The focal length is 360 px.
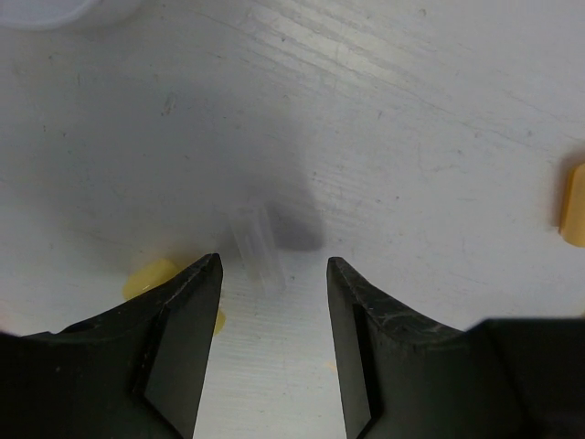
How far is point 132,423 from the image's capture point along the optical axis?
0.237ft

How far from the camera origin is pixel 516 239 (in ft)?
0.59

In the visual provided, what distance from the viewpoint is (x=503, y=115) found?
145 millimetres

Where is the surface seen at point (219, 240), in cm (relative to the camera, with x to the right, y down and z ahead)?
(-2.7, 0.7, 14.9)

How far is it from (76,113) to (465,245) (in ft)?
0.57

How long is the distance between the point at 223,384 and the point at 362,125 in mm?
150

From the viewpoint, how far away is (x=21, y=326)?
15.3cm

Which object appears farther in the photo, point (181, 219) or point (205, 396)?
point (205, 396)

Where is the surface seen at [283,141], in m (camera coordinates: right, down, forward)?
(-0.001, -0.030, 0.134)

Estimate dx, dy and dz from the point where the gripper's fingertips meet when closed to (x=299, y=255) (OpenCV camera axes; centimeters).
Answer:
(1.1, -0.2, 1.1)

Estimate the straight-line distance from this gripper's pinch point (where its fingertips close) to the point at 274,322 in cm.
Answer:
4.3

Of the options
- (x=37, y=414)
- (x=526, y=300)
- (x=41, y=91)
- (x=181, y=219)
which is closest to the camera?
(x=37, y=414)

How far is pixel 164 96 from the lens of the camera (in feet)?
0.39

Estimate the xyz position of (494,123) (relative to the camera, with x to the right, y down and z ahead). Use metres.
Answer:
(0.085, -0.041, 0.145)

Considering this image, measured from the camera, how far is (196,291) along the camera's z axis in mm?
112

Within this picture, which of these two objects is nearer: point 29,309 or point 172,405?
point 172,405

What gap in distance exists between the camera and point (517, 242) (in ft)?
0.59

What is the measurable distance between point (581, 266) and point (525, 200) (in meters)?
0.07

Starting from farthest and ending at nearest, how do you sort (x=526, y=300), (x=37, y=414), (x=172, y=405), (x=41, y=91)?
(x=526, y=300) → (x=41, y=91) → (x=172, y=405) → (x=37, y=414)

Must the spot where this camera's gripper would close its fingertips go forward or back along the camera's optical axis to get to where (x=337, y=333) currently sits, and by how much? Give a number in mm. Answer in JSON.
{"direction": "back", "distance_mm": 33}

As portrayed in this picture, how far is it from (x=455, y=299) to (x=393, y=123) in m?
0.11

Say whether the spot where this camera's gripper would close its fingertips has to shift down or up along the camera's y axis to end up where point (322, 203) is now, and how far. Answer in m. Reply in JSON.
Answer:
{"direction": "up", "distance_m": 0.025}

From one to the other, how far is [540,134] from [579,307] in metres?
0.13

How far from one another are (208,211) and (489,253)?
0.460ft

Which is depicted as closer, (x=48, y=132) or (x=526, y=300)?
(x=48, y=132)

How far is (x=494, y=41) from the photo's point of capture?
0.13 meters

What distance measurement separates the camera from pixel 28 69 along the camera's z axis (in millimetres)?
109
